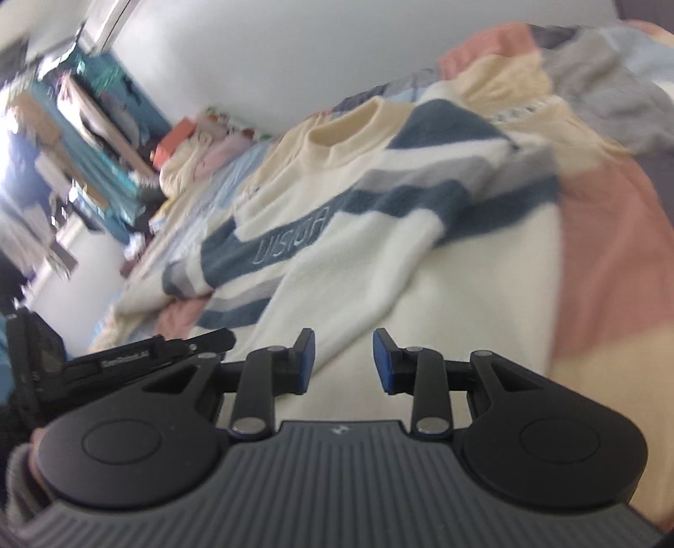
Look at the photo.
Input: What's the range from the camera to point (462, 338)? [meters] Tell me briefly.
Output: The camera is 0.199 metres from point (462, 338).
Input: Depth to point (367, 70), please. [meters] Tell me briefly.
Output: Estimated at 1.550 metres.
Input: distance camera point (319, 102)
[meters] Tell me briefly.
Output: I'd say 1.799 metres.
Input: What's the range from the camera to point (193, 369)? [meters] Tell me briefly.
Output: Estimated at 0.081 metres.
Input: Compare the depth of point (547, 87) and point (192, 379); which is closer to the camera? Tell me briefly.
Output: The closer one is point (192, 379).
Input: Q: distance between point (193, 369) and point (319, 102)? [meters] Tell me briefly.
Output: I get 2.008 metres.
